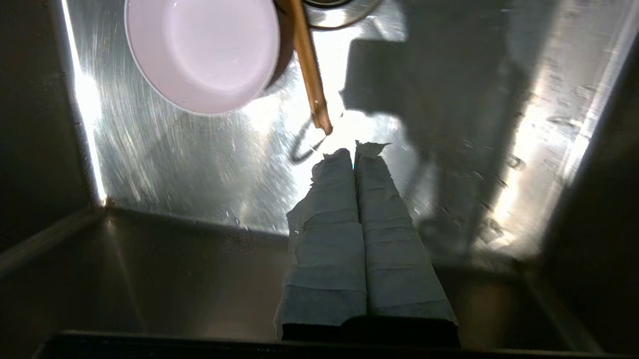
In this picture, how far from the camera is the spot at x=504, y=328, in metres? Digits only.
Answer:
0.267
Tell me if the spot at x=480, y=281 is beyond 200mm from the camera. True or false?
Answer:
true
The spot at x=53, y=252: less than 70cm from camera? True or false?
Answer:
true
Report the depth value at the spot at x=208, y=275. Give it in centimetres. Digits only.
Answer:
29.2
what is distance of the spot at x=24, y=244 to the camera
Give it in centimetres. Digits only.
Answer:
28.9
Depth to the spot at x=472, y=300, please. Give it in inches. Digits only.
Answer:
11.2
